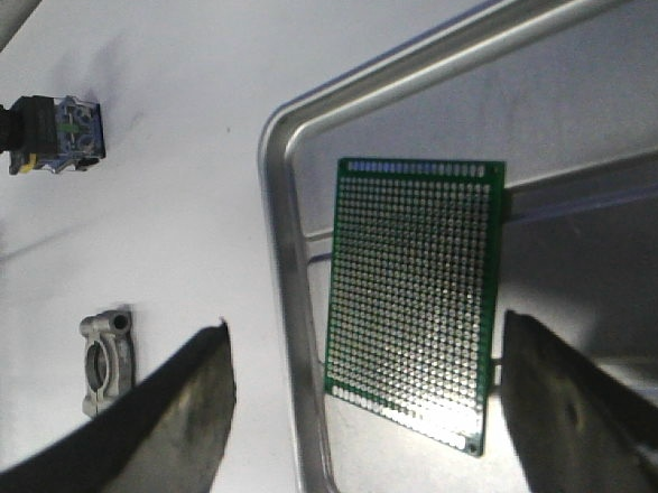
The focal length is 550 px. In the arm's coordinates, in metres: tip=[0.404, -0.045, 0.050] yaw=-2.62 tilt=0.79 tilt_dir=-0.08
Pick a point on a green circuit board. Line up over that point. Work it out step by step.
Green circuit board: at (417, 223)
Going straight down, the gripper lands at: (472, 333)
Gap right in the image ≈ -0.016 m
Gap up in the image ≈ 0.030 m
Image right, in the arm's axes = (cos(yaw), sin(yaw)) = (cos(-2.62), sin(-2.62)) = (-0.867, -0.498)
Image up, in the arm's axes = (-sin(yaw), cos(yaw)) = (0.498, -0.867)
Move = gap right · image right + gap up · image up = -0.016 · (-0.867, -0.498) + 0.030 · (0.498, -0.867) = (0.029, -0.018) m
New position = tip + move = (0.404, -0.045) + (0.029, -0.018) = (0.433, -0.063) m
Length of the move = √(0.029² + (-0.018)²) = 0.034 m
Already lined up (within 0.02 m)? 0.034 ≥ 0.02, so no
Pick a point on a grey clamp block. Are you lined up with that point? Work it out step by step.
Grey clamp block: at (108, 346)
Going straight down, the gripper lands at: (472, 333)
Gap right in the image ≈ -0.204 m
Gap up in the image ≈ -0.024 m
Image right, in the arm's axes = (cos(yaw), sin(yaw)) = (cos(-2.62), sin(-2.62)) = (-0.867, -0.498)
Image up, in the arm's axes = (-sin(yaw), cos(yaw)) = (0.498, -0.867)
Move = gap right · image right + gap up · image up = -0.204 · (-0.867, -0.498) + (-0.024) · (0.498, -0.867) = (0.165, 0.122) m
New position = tip + move = (0.404, -0.045) + (0.165, 0.122) = (0.569, 0.077) m
Length of the move = √(0.165² + 0.122²) = 0.205 m
Lined up (within 0.02 m)? 0.205 ≥ 0.02, so no
